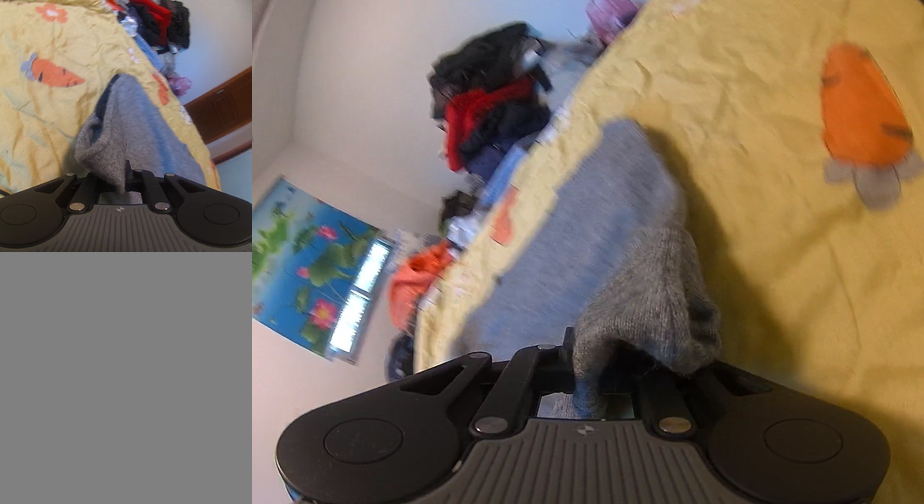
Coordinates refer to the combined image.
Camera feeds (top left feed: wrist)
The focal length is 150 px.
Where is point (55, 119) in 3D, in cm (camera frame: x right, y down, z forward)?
(-7.6, -0.7, 14.5)

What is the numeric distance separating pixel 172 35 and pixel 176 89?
0.750m

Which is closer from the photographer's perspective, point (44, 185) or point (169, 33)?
point (44, 185)

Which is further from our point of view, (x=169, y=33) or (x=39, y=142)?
(x=169, y=33)

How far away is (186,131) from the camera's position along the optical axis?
0.520m

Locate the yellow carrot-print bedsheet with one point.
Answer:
(25, 101)

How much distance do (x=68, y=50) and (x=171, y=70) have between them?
1.802 metres

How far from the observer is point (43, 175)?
11.0 centimetres

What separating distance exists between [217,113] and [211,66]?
2.645 ft

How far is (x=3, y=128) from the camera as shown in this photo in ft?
0.315

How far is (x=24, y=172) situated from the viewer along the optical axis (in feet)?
0.320

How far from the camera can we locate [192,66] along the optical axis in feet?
6.351

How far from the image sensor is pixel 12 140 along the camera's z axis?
99mm

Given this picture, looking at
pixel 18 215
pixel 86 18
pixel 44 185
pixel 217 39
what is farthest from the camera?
pixel 217 39

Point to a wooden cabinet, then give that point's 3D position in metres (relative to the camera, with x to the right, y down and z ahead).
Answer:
(238, 97), at (1.883, -0.487, 1.839)

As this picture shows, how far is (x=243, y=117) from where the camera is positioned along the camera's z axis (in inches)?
77.05

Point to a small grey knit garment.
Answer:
(130, 124)

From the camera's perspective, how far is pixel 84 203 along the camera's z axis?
0.060m

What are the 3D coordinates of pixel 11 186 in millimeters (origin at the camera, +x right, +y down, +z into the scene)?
(-93, 49, 82)

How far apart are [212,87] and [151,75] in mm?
2073
